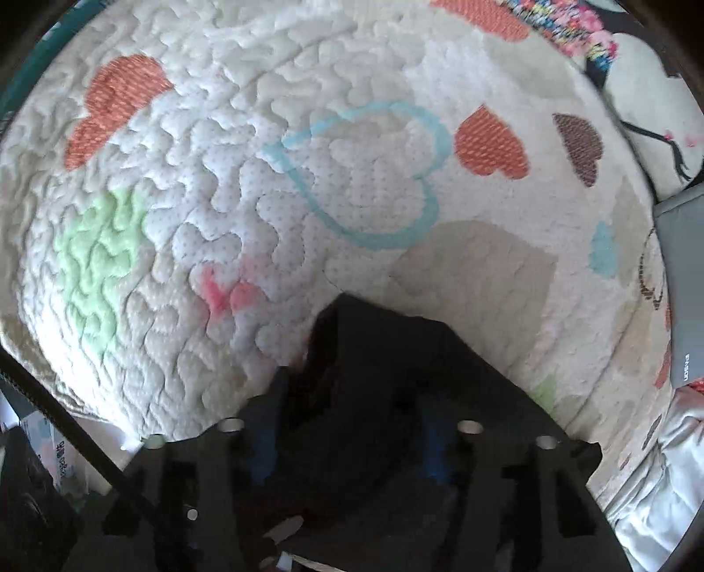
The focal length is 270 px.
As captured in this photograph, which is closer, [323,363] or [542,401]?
[323,363]

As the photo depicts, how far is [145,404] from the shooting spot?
11.8 centimetres

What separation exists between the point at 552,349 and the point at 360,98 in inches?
8.13

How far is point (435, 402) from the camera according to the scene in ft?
0.303

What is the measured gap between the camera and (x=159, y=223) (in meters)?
0.111

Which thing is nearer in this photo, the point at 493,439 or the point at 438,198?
the point at 493,439

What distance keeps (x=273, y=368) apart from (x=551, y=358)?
184 millimetres

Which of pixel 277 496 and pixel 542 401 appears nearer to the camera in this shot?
pixel 277 496

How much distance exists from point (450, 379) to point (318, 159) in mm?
134

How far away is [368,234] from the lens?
130mm

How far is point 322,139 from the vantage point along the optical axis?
121mm

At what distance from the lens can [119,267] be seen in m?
0.108

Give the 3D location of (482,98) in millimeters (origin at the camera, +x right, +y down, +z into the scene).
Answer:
(94, -143, 132)

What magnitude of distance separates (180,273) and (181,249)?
1.2 cm

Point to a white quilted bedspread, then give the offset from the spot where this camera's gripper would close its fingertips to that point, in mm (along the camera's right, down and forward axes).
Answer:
(220,220), offset (-63, -76, -13)

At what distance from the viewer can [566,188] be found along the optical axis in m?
0.147

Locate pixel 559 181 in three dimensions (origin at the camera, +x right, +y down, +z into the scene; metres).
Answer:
(0.162, -0.093, 0.146)

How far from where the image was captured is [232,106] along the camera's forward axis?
0.110 m
